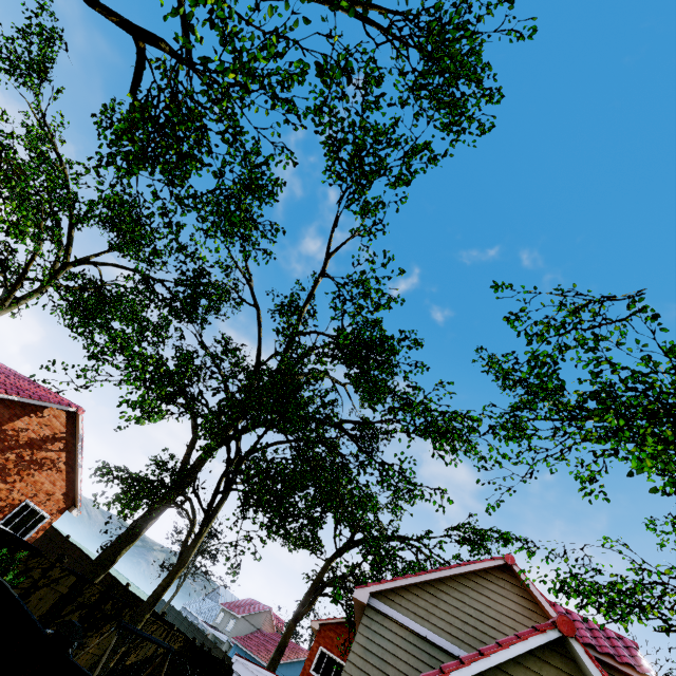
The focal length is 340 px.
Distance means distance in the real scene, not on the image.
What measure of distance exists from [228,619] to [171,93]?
70.5 meters

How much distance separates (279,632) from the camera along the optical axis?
55375mm

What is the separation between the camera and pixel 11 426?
611 inches

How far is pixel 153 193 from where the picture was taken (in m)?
6.78

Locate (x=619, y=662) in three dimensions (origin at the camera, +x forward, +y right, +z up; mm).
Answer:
(10195, 8491, -9797)

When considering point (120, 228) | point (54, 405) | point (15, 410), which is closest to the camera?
point (15, 410)

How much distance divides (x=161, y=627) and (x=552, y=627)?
55.5ft

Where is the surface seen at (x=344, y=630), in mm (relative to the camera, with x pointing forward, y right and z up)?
(23266, 473, -20103)

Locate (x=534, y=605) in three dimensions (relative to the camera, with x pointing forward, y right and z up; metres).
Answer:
(11.10, 6.47, -8.79)

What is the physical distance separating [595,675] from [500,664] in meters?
1.61

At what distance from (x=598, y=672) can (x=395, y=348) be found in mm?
15544

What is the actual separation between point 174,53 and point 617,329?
32.4 ft

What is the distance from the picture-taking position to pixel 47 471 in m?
17.4

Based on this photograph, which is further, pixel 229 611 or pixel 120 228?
pixel 229 611

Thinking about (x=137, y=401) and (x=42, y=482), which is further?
(x=42, y=482)

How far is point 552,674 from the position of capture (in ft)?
21.0

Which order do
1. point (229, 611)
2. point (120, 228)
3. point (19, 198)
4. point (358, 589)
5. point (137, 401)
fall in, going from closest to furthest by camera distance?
point (19, 198) → point (358, 589) → point (137, 401) → point (120, 228) → point (229, 611)

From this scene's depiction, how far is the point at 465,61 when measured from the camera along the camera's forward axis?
6.30 meters

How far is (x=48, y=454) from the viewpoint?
56.6 feet

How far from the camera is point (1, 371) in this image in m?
18.4

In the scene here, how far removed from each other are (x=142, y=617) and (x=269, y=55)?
644 inches

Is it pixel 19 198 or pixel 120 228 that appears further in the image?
pixel 120 228

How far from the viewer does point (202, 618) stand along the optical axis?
62344mm
